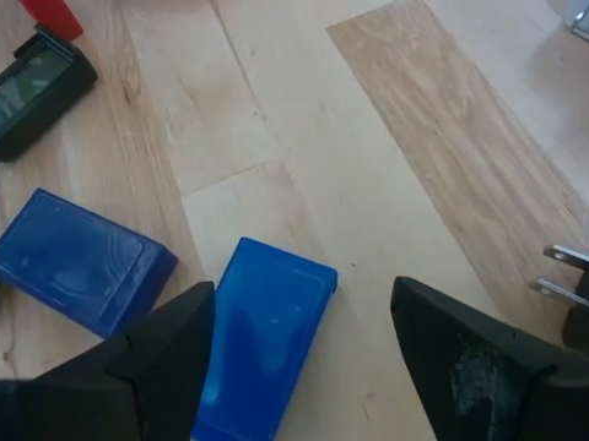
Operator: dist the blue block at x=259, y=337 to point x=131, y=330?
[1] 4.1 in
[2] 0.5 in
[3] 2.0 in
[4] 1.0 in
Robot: 3
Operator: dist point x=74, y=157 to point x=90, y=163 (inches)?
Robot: 0.4 in
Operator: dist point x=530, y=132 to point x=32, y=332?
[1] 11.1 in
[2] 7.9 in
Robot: 2
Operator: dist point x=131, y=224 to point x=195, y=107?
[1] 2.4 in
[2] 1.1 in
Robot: 1
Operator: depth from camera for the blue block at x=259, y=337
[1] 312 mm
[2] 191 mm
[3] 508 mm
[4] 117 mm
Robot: 4
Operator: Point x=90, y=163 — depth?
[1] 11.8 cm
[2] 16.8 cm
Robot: 2
